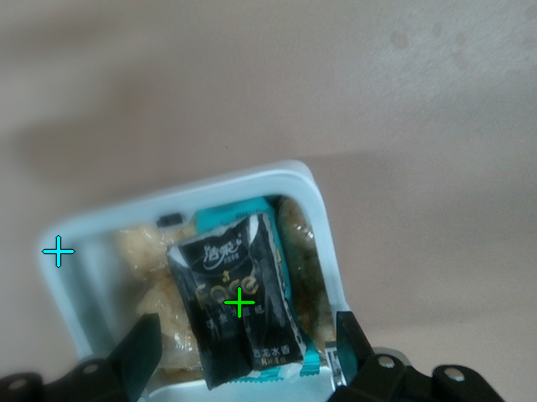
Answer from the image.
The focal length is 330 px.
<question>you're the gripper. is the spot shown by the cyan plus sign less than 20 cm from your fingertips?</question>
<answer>Yes</answer>
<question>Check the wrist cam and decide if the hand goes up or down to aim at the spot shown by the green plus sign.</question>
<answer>Head up to aim at the spot shown by the green plus sign.</answer>
